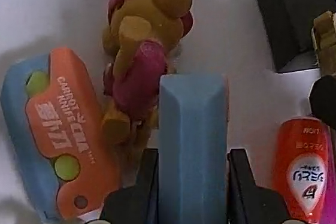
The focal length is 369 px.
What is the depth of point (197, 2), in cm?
19.8
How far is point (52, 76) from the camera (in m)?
0.14
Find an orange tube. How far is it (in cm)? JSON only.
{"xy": [303, 171], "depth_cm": 16.1}
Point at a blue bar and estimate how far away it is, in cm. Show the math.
Position in the image: (193, 165)
Opposite edges: (158, 186), (227, 186)
Apparent size = 227 - 158 = 69 px
True size ~ 1.8 cm
Depth = focal length * true size / apparent size = 369 * 1.8 / 69 = 9.6 cm
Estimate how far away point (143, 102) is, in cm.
14.0
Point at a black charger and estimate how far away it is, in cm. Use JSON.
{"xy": [291, 18], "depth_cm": 18.0}
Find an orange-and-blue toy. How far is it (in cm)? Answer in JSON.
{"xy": [57, 134], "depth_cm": 13.7}
